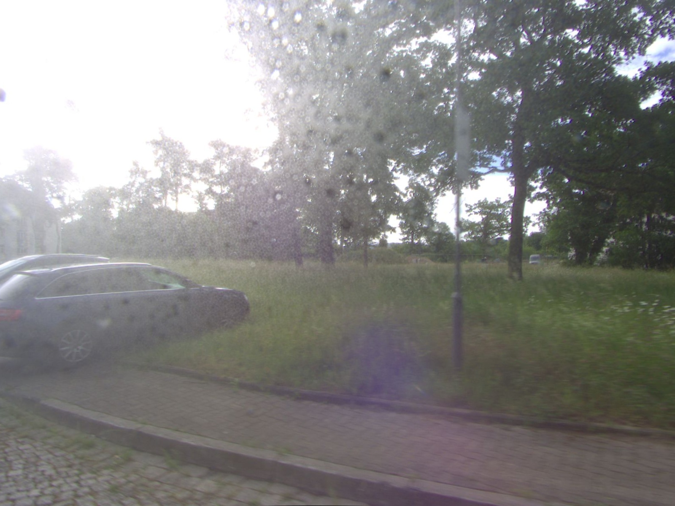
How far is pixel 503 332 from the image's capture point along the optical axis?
5.52 metres

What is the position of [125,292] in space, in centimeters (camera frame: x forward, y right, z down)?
(642, -339, 60)

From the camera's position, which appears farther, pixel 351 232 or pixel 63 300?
pixel 351 232

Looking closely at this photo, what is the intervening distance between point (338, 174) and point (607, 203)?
2691 cm

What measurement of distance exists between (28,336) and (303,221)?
2813cm

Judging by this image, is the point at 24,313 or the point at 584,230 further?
the point at 584,230

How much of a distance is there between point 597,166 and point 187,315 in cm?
2072

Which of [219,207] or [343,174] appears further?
[219,207]

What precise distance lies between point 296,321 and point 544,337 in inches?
149

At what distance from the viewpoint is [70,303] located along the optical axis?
5.65 metres

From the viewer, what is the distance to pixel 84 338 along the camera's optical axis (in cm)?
580

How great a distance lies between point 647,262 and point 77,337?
4105 centimetres

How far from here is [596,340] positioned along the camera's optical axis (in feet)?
16.2

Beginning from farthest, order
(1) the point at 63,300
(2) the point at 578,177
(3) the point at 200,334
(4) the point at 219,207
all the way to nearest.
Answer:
(4) the point at 219,207 → (2) the point at 578,177 → (3) the point at 200,334 → (1) the point at 63,300

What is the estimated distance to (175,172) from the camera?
207ft

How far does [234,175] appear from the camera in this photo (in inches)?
2481

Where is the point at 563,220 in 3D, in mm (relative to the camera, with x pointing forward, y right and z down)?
(42147, 22045, -3056)

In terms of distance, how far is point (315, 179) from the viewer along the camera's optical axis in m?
31.4

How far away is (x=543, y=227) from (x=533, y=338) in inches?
1632

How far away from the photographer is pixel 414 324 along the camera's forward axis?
5924mm

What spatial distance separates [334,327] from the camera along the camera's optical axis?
582 centimetres

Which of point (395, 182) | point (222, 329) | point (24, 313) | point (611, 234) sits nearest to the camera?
point (24, 313)

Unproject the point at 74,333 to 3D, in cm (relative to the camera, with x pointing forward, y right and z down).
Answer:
(573, -380, 111)
